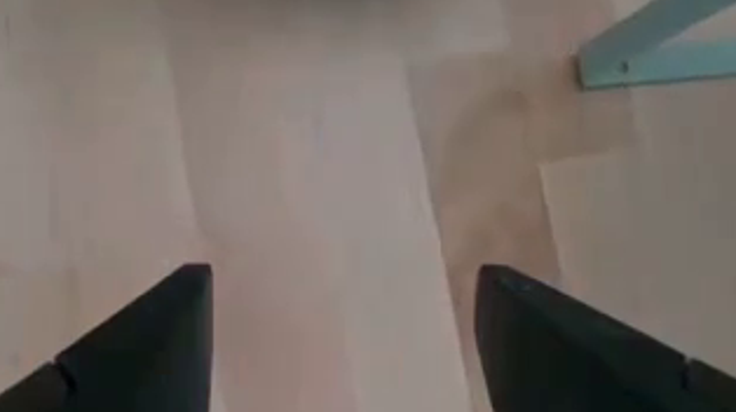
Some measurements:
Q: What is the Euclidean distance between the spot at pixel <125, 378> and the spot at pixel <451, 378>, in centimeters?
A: about 24.6 cm
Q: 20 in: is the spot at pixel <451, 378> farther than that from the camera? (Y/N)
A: N
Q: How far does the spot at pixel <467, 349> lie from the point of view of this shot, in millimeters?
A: about 306 mm
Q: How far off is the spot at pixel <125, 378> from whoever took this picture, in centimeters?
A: about 6.9 cm
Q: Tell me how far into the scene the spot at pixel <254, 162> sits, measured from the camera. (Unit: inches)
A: about 11.5 in
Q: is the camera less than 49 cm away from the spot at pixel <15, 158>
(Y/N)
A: Y
